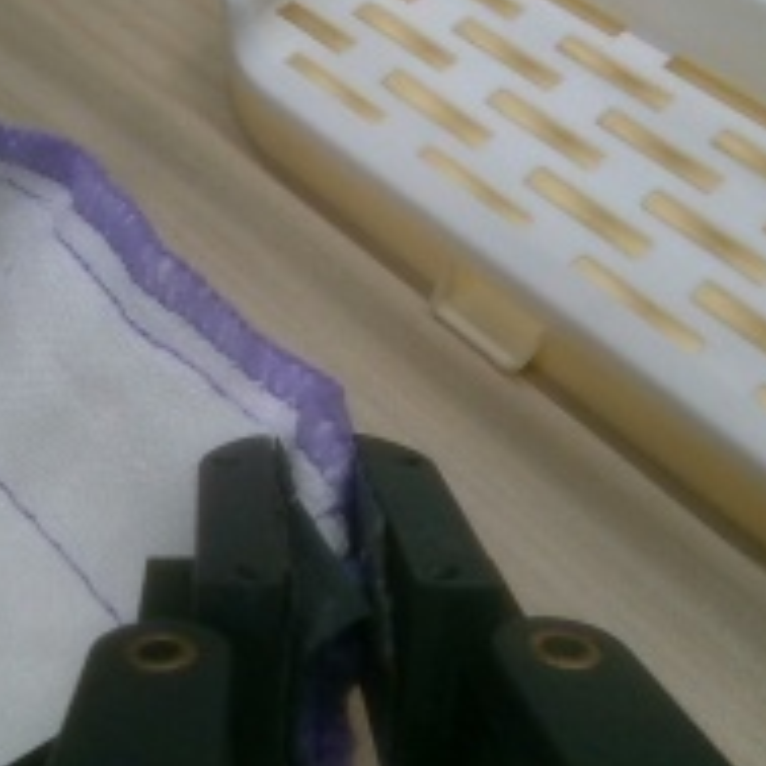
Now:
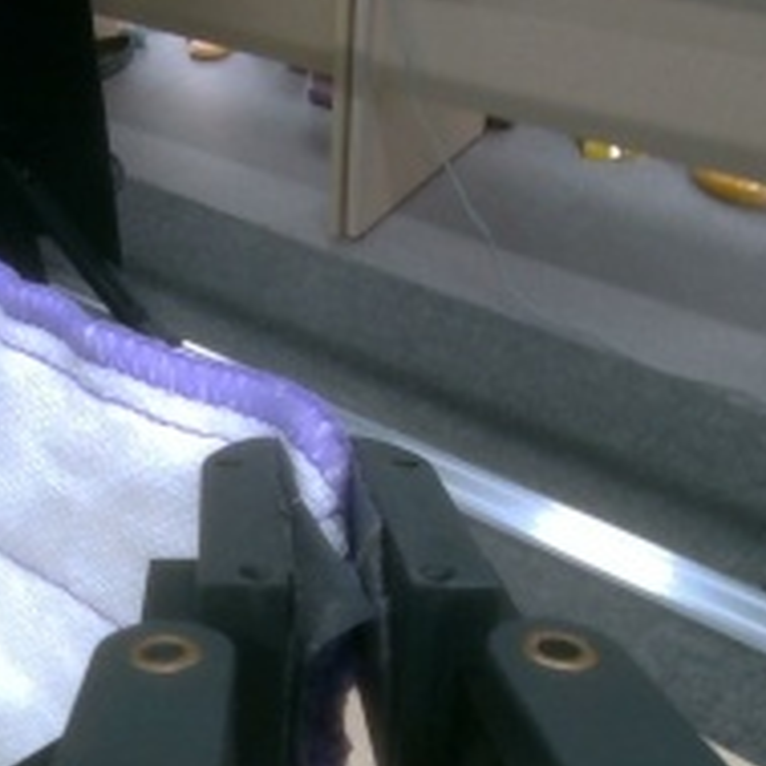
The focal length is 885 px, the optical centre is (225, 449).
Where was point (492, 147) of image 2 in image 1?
out of view
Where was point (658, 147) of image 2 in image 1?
out of view
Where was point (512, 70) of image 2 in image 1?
out of view
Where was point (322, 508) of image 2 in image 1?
moved
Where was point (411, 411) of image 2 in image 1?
out of view
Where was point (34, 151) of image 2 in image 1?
out of view
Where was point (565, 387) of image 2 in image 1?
out of view
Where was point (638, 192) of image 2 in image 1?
out of view
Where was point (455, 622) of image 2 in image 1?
on the gripper
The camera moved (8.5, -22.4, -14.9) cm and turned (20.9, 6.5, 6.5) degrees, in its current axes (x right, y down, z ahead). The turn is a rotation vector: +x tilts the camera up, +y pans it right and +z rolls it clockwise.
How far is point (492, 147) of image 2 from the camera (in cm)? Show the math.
Same point in image 1: out of view, so can't triangulate
Depth by eye ≈ 201.9 cm
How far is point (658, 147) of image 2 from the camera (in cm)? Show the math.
Same point in image 1: out of view, so can't triangulate
Depth by eye ≈ 134.2 cm
